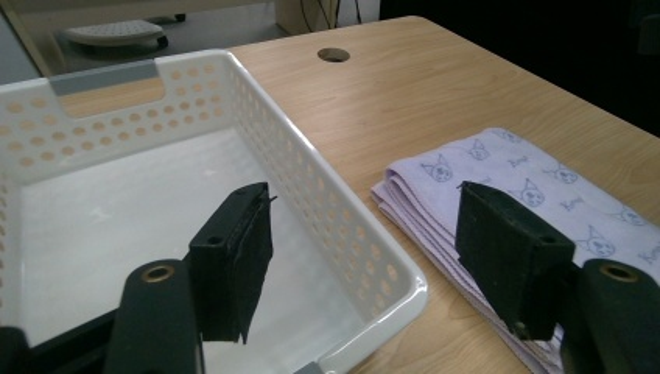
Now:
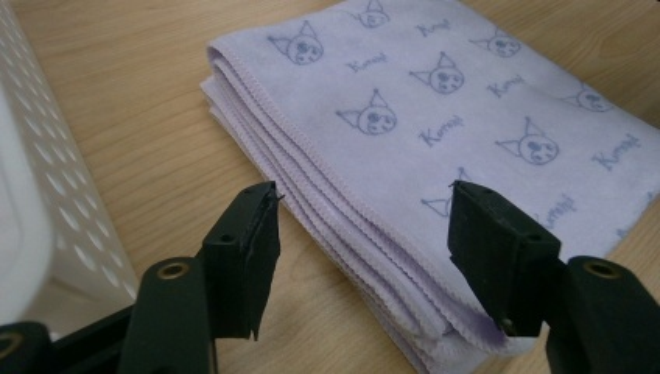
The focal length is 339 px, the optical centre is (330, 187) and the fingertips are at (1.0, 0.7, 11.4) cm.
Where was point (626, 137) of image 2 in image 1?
[658, 244]
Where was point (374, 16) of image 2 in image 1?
[479, 152]
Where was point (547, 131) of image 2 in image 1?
[605, 236]
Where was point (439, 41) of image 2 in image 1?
[524, 170]
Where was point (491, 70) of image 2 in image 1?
[560, 192]
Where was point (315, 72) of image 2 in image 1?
[449, 187]
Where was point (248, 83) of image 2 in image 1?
[416, 193]
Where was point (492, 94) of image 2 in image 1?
[564, 208]
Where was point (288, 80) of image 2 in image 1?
[436, 192]
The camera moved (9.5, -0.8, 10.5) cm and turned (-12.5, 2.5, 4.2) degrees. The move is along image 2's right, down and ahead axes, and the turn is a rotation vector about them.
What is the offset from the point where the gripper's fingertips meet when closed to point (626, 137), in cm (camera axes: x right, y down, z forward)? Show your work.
In image 1: (658, 244)
Lens distortion: small
With the camera's turn undone = (658, 244) rotated by (12.5, -2.5, -4.2) degrees = (630, 146)
Shift in y = 146 - 137 = 9 px, too small to triangulate
Estimated depth ≈ 16.5 cm
Right of the camera ≈ 14.6 cm
Down from the camera ≈ -2.4 cm
From the fingertips = (right, down, depth) - fingertips = (14.6, -2.4, 16.5) - (1.0, 0.7, 11.4) = (13.6, -3.1, 5.1) cm
Between the fingers? no
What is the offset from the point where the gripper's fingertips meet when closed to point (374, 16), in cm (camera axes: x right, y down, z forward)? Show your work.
In image 1: (479, 152)
Lens distortion: small
With the camera's turn undone = (479, 152) rotated by (12.5, -2.5, -4.2) degrees = (463, 65)
Shift in x = 463 - 374 = 89 px
Pixels from centre = 463 - 330 = 133 px
Depth = (focal length × move right - pixels from centre × move ahead) / shift = (339 × 9.5 - 133 × 10.5) / 89 = (3220.5 - 1396.5) / 89 = 1824 / 89 = 20.5 cm
Right of the camera = (x - centre x) × depth / focal length = (374 - 330) × 20.5 / 339 = 2.7 cm
Down from the camera = (y - centre y) × depth / focal length = (16 - 187) × 20.5 / 339 = -10.3 cm
From the fingertips = (right, down, depth) - fingertips = (2.7, -10.3, 20.5) - (1.0, 0.7, 11.4) = (1.7, -11.0, 9.1) cm
Between the fingers? no
